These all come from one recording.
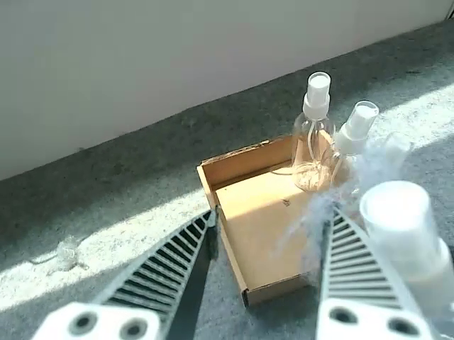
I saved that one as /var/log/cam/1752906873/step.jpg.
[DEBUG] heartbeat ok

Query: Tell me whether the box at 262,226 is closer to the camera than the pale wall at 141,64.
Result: Yes
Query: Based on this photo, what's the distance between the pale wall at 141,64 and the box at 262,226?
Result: 0.254 m
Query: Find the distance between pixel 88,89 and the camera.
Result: 0.407 m
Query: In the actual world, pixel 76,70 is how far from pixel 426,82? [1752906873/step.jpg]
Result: 0.480 m
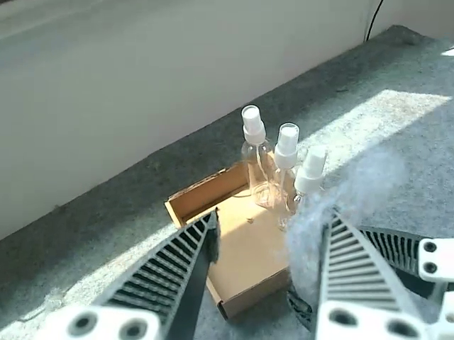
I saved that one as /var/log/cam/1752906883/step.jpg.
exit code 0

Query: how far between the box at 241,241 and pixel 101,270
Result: 0.164 m
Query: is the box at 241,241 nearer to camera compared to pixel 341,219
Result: No
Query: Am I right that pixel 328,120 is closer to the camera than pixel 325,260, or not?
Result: No
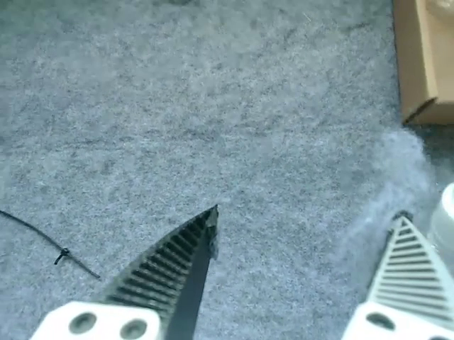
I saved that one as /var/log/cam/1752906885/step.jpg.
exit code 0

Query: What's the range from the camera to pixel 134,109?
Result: 0.259 m
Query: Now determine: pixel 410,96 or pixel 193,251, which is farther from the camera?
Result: Pixel 410,96
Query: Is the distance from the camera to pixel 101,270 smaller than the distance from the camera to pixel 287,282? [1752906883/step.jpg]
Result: No
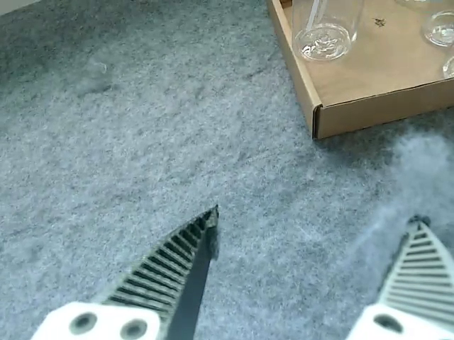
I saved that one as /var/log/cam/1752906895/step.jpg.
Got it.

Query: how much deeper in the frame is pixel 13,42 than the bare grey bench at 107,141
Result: 0.087 m
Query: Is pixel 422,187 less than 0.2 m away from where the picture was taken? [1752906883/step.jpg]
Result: No
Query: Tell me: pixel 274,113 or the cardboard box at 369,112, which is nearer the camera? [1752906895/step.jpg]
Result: The cardboard box at 369,112
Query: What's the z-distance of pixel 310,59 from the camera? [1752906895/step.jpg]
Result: 0.262 m
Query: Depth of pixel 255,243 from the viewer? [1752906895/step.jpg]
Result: 0.208 m
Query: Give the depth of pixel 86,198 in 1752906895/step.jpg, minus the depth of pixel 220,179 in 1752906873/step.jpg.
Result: -0.138 m
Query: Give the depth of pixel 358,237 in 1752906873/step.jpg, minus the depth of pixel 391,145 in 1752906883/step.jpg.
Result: -0.307 m
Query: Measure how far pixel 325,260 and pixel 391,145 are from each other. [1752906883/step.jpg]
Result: 0.363 m
